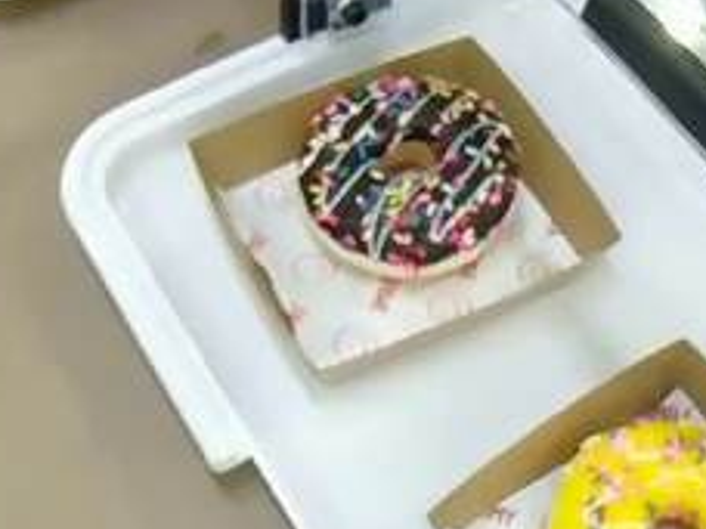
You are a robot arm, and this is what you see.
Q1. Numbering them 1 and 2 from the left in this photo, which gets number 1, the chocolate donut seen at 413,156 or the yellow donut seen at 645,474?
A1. The chocolate donut

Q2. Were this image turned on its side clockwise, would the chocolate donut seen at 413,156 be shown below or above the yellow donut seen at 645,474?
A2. Above

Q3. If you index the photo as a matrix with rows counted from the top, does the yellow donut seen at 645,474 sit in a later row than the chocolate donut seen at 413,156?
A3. Yes

